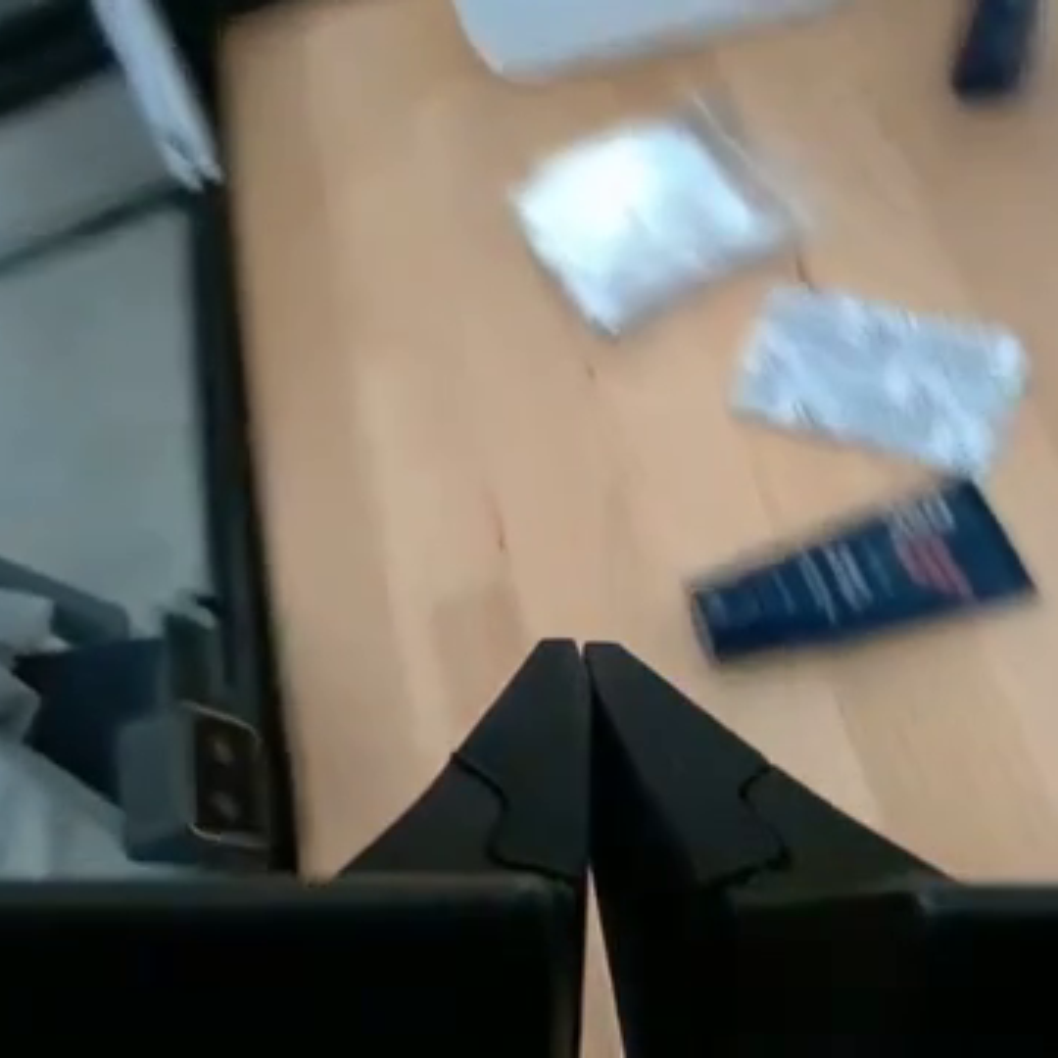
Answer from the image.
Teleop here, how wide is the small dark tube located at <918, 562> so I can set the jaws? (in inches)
1.4 in
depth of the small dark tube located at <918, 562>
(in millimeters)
299 mm
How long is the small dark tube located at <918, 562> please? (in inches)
4.1 in
